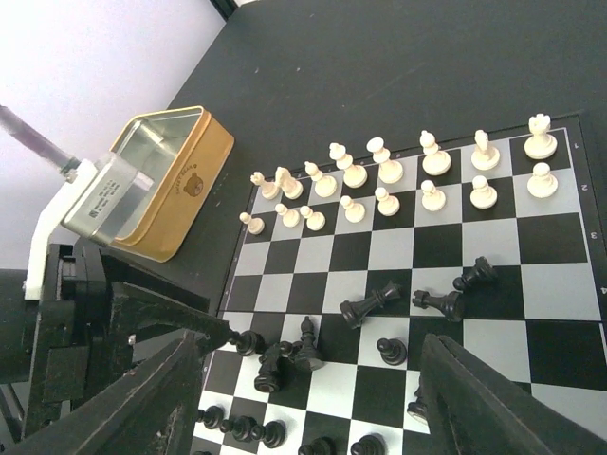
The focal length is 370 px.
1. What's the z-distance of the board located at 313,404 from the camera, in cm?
Roughly 23.7 cm.
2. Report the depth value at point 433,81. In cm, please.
I'd estimate 34.1 cm.
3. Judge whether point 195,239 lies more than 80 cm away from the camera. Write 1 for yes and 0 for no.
0
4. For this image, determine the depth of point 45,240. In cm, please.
Depth: 17.7 cm.
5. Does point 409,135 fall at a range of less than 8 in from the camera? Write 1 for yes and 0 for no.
0
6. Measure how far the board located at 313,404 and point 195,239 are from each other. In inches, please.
roughly 9.4 in
